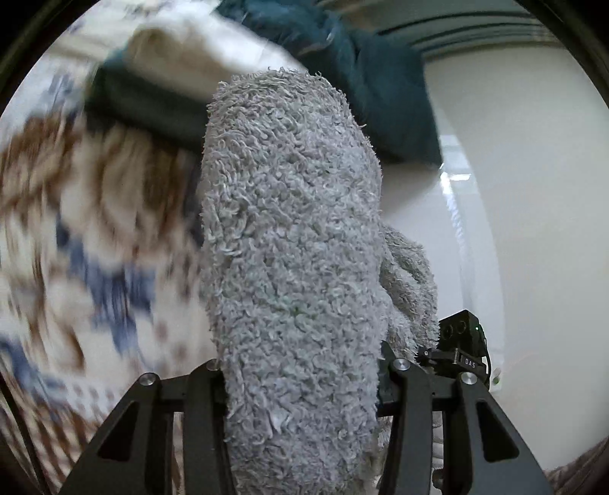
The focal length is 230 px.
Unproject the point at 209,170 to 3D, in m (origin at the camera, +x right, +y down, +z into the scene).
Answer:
(-0.037, -0.031, 0.076)

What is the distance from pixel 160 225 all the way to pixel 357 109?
782 millimetres

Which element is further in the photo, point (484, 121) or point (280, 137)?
point (484, 121)

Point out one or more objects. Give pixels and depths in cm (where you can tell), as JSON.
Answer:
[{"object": "floral blanket", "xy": [88, 236]}, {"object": "folded grey fleece pants", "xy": [293, 244], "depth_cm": 7.2}]

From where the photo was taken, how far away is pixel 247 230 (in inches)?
2.80

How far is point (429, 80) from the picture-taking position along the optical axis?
3.628 feet

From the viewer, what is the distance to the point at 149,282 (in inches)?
10.68

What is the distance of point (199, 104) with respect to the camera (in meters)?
0.245

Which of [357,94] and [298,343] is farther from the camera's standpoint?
[357,94]

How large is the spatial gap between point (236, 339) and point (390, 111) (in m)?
1.022

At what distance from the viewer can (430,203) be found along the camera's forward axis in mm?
925

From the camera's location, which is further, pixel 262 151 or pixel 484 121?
pixel 484 121

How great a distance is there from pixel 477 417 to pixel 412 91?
1.205 m

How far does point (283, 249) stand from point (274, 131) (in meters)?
0.045

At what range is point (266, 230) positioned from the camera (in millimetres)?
72

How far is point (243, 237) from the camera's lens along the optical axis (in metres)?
0.071

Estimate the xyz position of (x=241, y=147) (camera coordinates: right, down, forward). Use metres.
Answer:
(-0.025, -0.039, 0.075)

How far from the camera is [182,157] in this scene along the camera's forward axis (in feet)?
1.094
